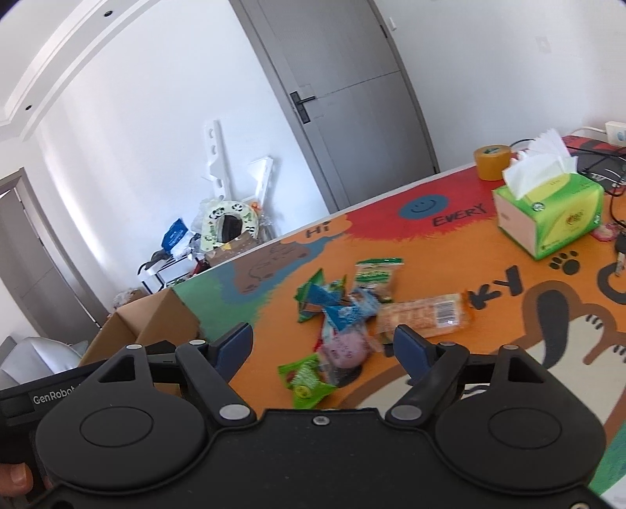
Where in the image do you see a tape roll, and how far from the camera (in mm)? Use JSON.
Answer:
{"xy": [491, 163], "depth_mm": 464}

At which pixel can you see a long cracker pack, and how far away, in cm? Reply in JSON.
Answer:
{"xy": [425, 315], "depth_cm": 26.4}

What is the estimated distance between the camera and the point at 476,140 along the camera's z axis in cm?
121.4

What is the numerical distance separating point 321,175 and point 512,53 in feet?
4.96

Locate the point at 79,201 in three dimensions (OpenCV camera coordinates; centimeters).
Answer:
(-222.7, -53.2, 197.2)

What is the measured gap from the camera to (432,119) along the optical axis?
5.344 feet

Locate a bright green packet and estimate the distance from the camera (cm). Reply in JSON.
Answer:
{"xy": [305, 380], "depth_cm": 25.8}

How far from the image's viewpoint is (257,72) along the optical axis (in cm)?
163.4

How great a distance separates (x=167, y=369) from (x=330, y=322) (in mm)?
245

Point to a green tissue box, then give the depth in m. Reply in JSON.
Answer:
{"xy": [548, 215], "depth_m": 0.244}

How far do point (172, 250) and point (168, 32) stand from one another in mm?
1698

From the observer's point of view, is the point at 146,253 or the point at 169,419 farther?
the point at 146,253

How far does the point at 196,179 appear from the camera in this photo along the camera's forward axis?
1967 millimetres

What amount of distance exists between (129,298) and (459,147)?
112.92 inches

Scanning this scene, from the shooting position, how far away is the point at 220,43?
150.8cm

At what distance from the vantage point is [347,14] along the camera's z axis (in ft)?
4.74

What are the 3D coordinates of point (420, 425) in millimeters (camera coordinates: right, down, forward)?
(21, 35, 53)

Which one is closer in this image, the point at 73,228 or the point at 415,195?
the point at 415,195

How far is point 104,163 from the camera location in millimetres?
1841

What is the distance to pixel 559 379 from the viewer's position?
163 millimetres

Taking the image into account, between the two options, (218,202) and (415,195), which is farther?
(218,202)
